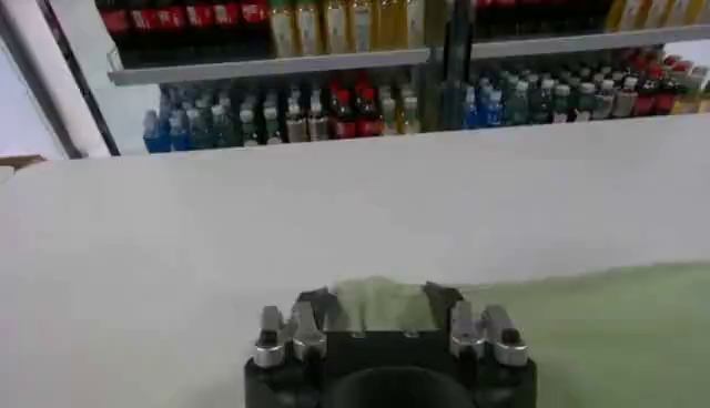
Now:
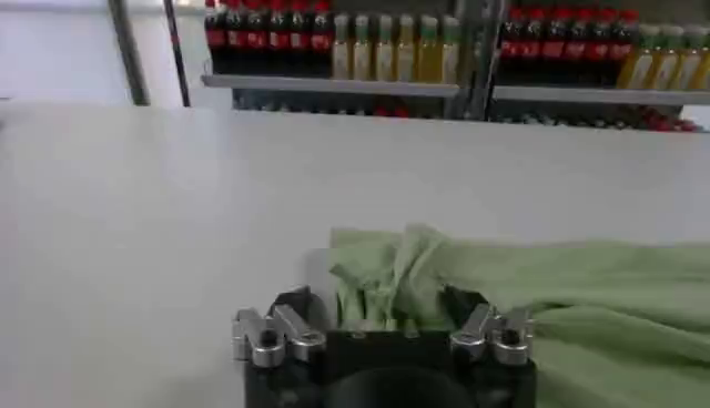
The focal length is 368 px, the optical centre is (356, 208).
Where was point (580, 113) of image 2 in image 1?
[564, 62]
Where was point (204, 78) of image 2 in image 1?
[113, 75]
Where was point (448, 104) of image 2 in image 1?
[418, 73]
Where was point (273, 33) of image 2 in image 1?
[191, 8]
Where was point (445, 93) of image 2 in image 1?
[414, 60]
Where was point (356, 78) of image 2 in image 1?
[305, 52]
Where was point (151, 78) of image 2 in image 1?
[54, 74]
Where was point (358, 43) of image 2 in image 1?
[302, 9]
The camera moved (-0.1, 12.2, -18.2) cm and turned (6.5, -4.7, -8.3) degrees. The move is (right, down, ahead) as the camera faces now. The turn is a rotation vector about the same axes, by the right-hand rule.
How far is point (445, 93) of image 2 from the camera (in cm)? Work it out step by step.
Match in image 1: (414, 60)
Lens distortion: small
With the camera's turn undone = (414, 60) rotated by (-6.5, 4.7, 8.3) degrees = (460, 116)
Disparity in y = 116 - 93 = 23 px
Pixels from centre = 116 - 208 = -92 px
Depth = (focal length · move down - pixels from centre · move ahead) / disparity = (368 · 12.2 - (-92) · (-18.2)) / 23 = (4489.6 - 1674.4) / 23 = 2815.2 / 23 = 122.4 cm
